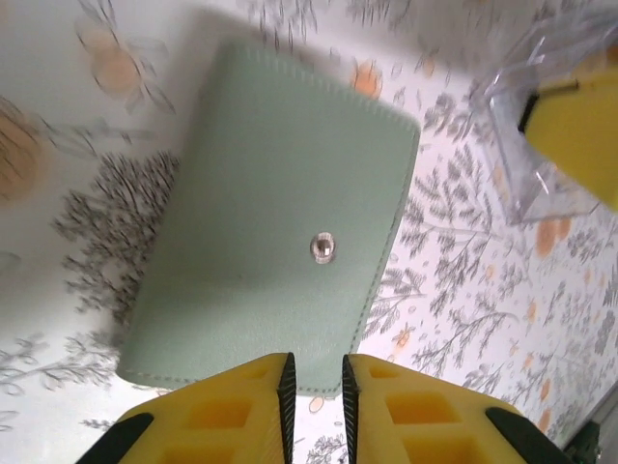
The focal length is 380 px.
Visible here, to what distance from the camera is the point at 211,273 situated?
111mm

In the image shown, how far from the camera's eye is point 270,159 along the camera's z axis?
11.2 cm

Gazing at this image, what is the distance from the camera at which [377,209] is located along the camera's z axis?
5.13 inches

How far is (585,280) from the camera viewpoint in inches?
15.82

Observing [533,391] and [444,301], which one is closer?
[444,301]

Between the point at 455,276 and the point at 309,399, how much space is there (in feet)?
0.403

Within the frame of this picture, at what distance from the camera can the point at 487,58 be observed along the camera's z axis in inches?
9.04

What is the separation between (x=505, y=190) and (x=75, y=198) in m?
0.256

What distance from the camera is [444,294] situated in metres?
0.233

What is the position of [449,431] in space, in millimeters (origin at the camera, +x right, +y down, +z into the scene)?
(21, 30, 57)

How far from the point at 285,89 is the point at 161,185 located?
0.165 feet

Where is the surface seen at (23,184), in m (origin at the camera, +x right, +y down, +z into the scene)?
(-0.077, -0.013, 0.100)

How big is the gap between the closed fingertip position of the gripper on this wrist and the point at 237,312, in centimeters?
3.5

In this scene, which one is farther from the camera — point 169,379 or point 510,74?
point 510,74

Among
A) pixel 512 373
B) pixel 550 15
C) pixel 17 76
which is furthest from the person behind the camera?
pixel 512 373

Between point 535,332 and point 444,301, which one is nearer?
point 444,301

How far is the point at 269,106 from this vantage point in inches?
4.32

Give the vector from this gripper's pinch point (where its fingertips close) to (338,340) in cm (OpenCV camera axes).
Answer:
(0.8, 0.4, 4.1)

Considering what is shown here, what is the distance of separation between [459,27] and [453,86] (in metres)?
0.032

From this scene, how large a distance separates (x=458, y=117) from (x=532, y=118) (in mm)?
105

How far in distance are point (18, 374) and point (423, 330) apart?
0.626 feet

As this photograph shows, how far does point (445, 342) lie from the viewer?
24.0cm

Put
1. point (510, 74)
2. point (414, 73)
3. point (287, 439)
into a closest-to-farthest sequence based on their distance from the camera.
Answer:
point (287, 439), point (414, 73), point (510, 74)

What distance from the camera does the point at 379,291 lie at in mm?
194

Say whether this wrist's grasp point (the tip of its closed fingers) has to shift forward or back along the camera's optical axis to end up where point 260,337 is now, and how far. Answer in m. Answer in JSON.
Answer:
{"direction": "forward", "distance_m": 0.026}

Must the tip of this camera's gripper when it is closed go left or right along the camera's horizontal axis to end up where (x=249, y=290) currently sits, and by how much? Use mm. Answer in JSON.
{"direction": "left", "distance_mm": 21}

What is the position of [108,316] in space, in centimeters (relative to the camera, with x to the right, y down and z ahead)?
(-6.4, 2.6, 11.7)
